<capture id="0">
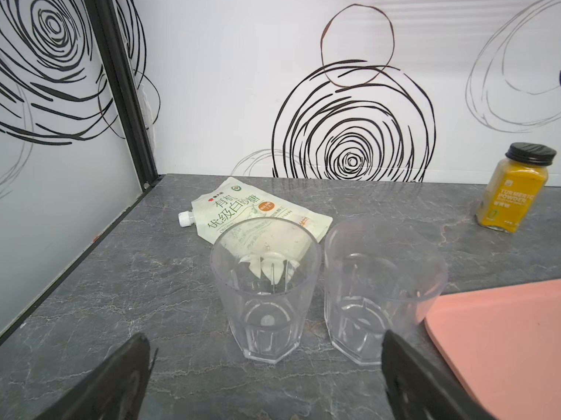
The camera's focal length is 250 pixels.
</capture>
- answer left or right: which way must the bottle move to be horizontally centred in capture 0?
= left
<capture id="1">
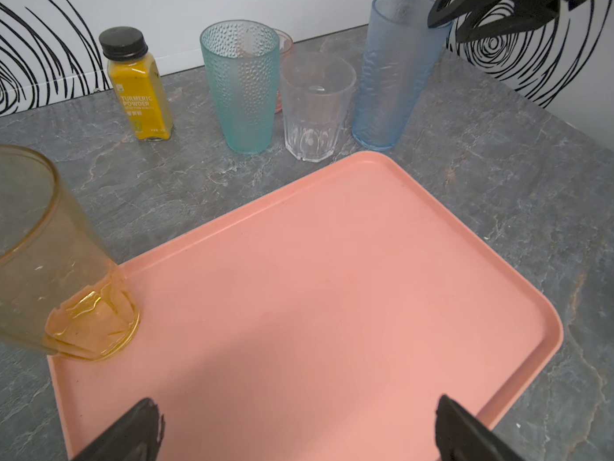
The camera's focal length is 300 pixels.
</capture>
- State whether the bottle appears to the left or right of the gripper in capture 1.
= left
